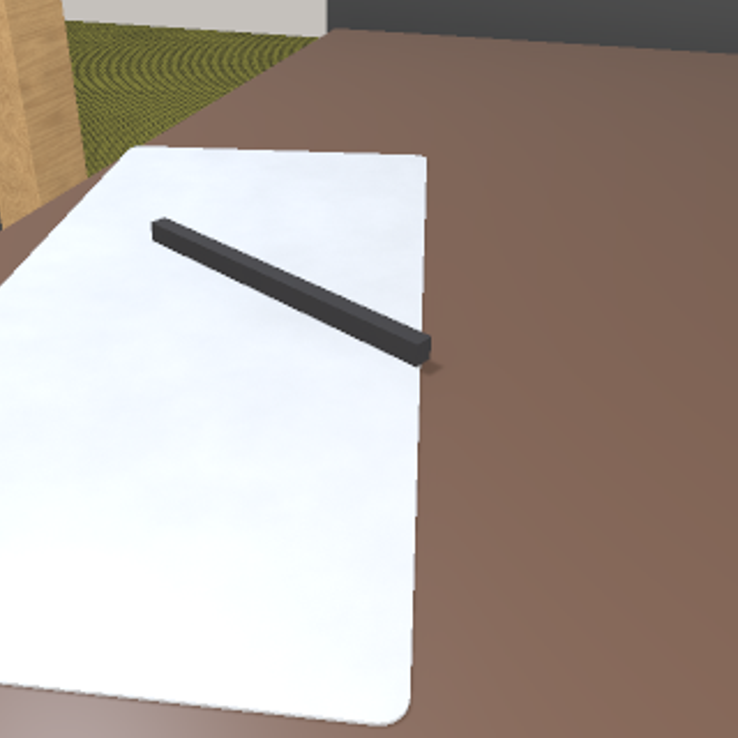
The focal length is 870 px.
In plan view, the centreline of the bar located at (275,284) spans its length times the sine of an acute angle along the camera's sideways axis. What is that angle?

50°

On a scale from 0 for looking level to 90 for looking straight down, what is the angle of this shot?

33°

